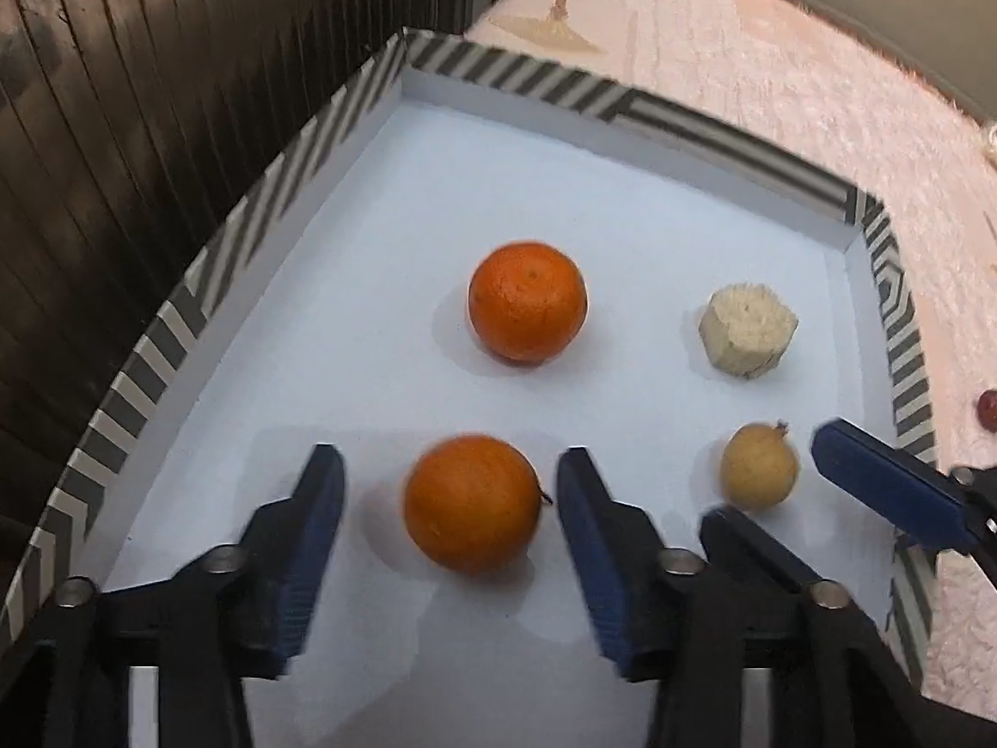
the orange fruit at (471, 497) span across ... 3.0 cm.
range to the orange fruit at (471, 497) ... 10.6 cm.
